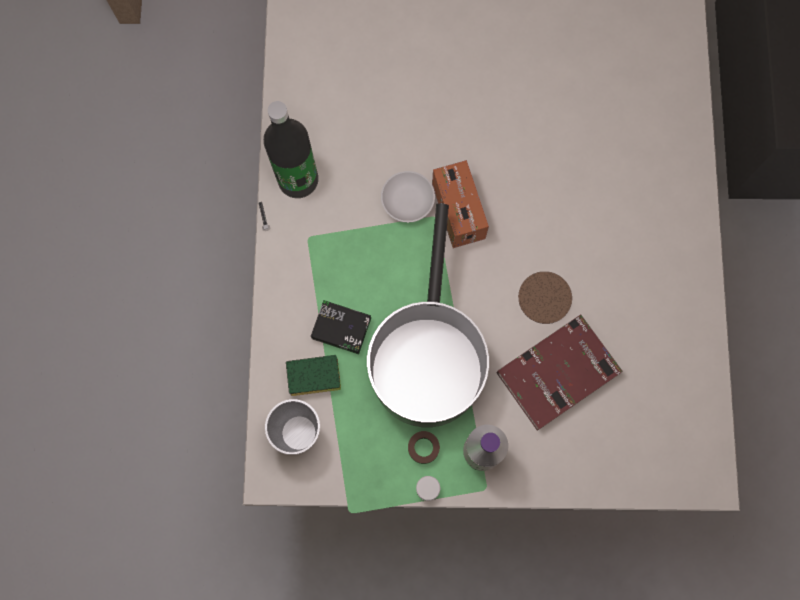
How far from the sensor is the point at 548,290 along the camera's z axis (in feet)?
5.748

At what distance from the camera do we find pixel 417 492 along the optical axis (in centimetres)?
165.1

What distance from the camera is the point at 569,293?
5.743 ft

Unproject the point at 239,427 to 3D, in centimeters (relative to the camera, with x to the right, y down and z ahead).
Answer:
(-38.8, 30.8, 237.0)

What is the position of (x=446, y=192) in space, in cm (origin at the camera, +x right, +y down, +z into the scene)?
(8.2, -18.9, 172.1)

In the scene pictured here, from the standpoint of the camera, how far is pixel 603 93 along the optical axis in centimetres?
184.5

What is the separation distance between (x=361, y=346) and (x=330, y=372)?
0.078 meters

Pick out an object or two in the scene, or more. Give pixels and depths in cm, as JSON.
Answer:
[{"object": "cylinder", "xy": [428, 488], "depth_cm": 165.3}, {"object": "coaster", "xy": [545, 297], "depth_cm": 174.9}]

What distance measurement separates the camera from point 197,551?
7.552 feet

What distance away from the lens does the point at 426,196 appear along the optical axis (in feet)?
5.870

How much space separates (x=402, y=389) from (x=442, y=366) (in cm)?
8.1

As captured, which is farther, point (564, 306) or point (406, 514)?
point (406, 514)

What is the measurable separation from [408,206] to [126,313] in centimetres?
97.3

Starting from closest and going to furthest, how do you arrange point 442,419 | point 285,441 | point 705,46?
point 442,419
point 285,441
point 705,46

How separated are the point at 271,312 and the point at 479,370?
1.260 feet

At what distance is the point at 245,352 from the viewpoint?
7.916ft

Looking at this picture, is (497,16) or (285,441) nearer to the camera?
(285,441)

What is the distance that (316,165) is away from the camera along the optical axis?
1.815m
